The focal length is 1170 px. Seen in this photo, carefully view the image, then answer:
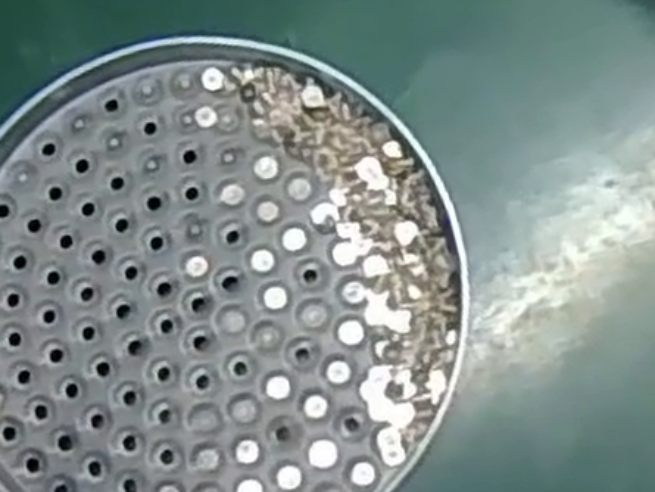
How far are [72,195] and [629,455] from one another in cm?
13.7

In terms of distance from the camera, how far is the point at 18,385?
0.841 feet

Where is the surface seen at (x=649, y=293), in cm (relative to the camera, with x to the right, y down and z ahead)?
(7.0, 1.1, 26.8)

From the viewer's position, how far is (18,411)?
256 mm

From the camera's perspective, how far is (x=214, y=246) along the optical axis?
0.262m

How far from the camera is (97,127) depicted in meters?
0.267

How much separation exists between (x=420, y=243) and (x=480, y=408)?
0.039 metres

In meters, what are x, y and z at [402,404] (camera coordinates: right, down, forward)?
(0.016, 0.034, 0.252)

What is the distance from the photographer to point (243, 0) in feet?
0.935

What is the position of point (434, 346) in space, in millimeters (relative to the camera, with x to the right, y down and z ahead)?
(23, 21, 253)

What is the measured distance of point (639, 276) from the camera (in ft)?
0.881

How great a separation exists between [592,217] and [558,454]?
0.177 feet

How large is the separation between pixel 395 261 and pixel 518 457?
0.168 ft

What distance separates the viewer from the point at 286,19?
0.282 m

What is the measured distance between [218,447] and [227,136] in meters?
0.070

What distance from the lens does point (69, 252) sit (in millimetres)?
261

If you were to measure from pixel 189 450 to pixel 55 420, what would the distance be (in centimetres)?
3.1

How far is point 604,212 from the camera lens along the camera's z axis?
10.77 inches
